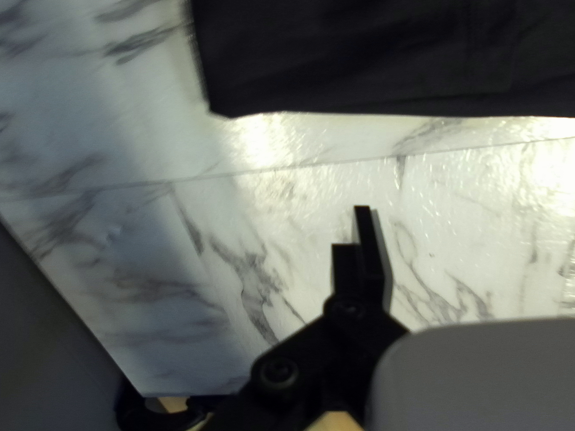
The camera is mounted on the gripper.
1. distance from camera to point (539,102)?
Around 26.2 cm
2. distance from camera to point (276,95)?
Around 27.9 cm
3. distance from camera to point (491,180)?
Around 30.6 cm
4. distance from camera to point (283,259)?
Around 37.9 cm
